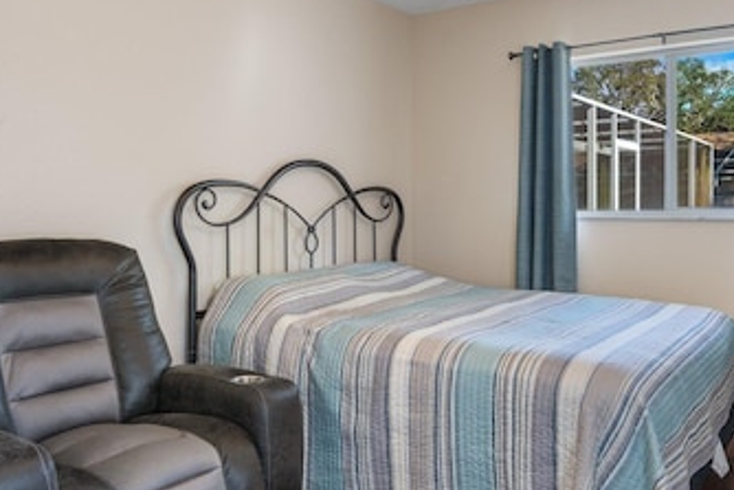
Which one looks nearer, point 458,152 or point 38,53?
point 38,53

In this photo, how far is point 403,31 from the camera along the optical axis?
4500 mm

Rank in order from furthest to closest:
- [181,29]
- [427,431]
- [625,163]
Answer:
[625,163]
[181,29]
[427,431]

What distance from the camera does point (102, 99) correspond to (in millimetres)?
2870

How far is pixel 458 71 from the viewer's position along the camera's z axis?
14.2ft

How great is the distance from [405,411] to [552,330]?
0.65m

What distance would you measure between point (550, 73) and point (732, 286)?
160 centimetres

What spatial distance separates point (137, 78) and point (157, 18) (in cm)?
30

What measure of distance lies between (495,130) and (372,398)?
229 cm

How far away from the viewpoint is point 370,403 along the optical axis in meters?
2.48

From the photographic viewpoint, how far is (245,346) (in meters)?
2.88

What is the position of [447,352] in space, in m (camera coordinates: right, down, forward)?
(0.30, 0.39, 2.34)

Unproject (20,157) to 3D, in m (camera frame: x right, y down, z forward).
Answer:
(-1.29, -0.34, 2.64)

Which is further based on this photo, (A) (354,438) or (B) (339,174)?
(B) (339,174)

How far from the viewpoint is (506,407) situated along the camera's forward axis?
2.13m

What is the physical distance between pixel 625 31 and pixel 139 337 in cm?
301

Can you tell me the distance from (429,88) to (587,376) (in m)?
2.93

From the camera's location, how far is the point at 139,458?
6.39 feet

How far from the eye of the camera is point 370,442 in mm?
2483

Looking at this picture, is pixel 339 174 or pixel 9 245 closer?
pixel 9 245

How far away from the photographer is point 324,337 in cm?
267

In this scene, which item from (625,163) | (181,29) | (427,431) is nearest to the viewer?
(427,431)

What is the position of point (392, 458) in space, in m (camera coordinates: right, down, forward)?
(0.10, 0.78, 2.42)
